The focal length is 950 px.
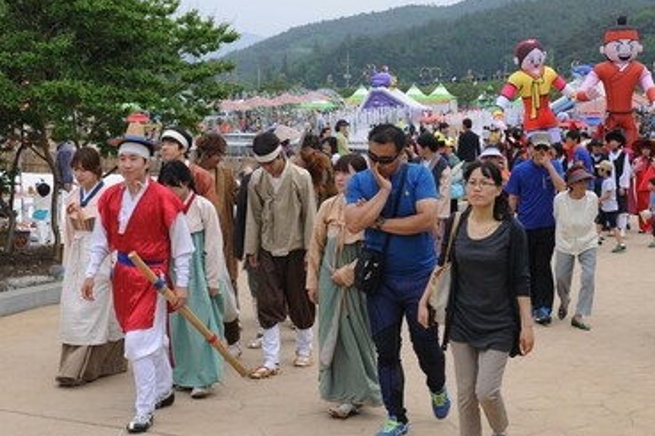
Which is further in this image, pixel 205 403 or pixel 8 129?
pixel 8 129

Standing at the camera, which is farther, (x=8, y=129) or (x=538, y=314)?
(x=8, y=129)

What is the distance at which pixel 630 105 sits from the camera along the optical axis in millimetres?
17338

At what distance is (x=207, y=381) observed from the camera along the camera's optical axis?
6310 mm

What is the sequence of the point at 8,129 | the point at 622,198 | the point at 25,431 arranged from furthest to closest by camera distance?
the point at 622,198
the point at 8,129
the point at 25,431

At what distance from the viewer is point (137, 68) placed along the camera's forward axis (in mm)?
11090

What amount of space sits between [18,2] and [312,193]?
5.21 m

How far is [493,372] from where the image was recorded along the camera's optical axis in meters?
4.55

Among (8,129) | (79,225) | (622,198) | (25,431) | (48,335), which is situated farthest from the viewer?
(622,198)

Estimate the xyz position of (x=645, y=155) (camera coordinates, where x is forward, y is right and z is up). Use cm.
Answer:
(1514, 502, 99)

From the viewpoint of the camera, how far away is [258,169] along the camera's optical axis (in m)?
7.00

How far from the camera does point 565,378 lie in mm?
6750

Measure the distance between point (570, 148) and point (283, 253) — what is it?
853cm

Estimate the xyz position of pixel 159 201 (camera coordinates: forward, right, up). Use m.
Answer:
(5.67, -1.01, 0.10)

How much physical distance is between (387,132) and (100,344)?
2.77 m

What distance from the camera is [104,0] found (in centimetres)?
1018

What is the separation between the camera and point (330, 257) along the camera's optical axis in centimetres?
592

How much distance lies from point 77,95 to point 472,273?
20.6 feet

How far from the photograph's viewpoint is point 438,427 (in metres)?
5.59

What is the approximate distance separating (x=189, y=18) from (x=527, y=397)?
25.6ft

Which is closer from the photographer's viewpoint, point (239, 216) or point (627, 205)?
point (239, 216)

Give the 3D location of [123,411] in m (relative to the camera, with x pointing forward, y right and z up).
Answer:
(5.95, -1.27, -1.21)

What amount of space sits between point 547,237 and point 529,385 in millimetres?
2300
